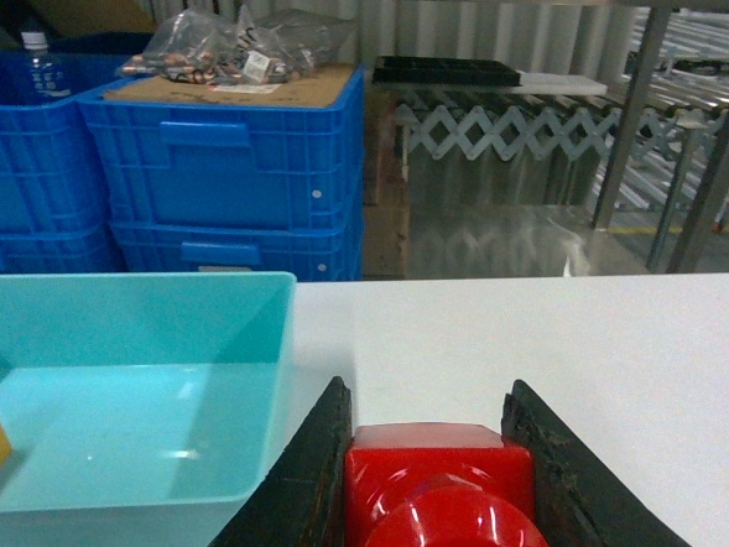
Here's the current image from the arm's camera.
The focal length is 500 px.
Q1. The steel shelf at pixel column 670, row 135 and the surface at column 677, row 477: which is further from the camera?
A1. The steel shelf at pixel column 670, row 135.

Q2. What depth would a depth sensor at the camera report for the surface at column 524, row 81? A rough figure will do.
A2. About 172 centimeters.

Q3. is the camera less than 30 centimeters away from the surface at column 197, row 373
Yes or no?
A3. No.

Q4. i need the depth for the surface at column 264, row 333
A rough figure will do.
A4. About 48 centimeters.

